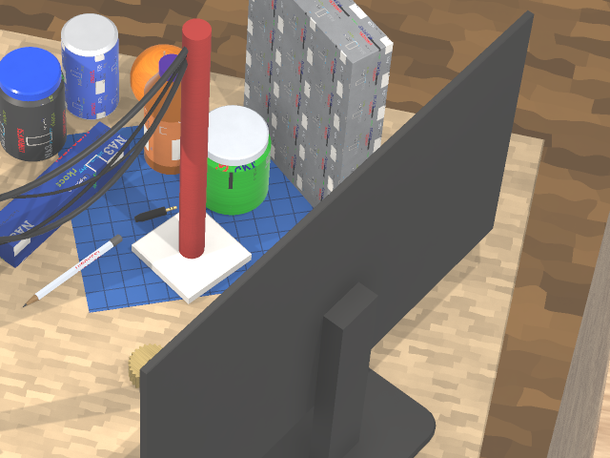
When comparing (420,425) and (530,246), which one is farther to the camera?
(530,246)

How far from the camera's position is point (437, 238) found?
8.090 ft

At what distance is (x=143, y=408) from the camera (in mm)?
2094

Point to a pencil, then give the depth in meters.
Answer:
[74, 269], 2.667 meters

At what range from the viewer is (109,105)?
2799 millimetres

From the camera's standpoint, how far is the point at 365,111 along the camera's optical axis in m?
2.58

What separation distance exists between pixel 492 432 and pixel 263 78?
1027 millimetres

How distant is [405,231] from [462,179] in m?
0.10

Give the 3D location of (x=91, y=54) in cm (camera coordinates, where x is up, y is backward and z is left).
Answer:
(19.9, -271.6, 24.4)

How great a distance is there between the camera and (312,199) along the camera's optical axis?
2741 mm

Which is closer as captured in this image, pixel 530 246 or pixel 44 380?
pixel 44 380

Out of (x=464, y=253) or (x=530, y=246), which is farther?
(x=530, y=246)

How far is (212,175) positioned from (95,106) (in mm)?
196

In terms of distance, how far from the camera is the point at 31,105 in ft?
8.80

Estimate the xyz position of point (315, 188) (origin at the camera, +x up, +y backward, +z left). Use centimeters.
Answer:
(4.7, -272.0, -1.1)

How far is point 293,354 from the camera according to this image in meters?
2.31

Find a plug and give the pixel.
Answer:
(152,214)

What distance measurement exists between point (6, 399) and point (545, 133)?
1559 mm

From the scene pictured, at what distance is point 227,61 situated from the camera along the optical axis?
396.6 centimetres
